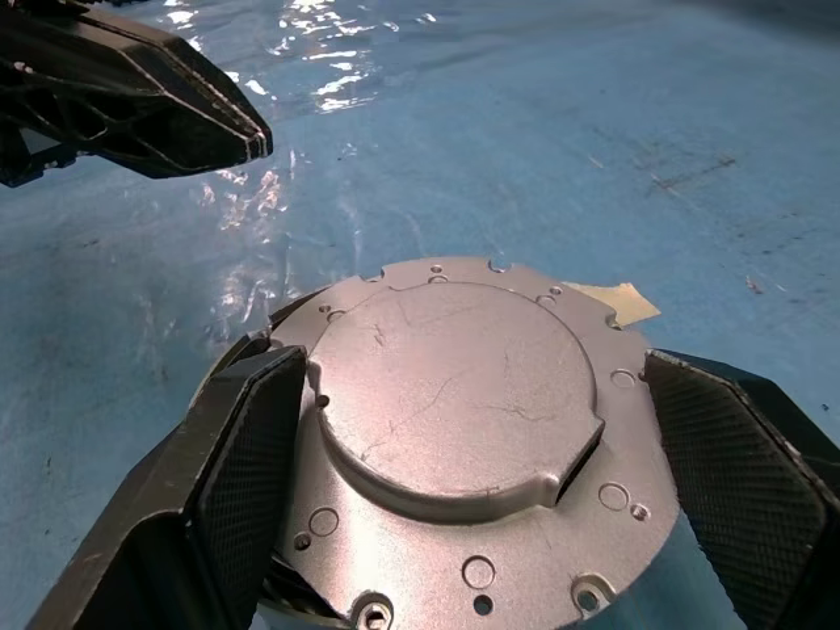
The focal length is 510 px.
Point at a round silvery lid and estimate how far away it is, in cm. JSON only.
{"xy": [486, 486], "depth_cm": 7.8}
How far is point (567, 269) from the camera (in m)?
0.199
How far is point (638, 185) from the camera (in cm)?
23.8
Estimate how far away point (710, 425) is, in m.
0.078
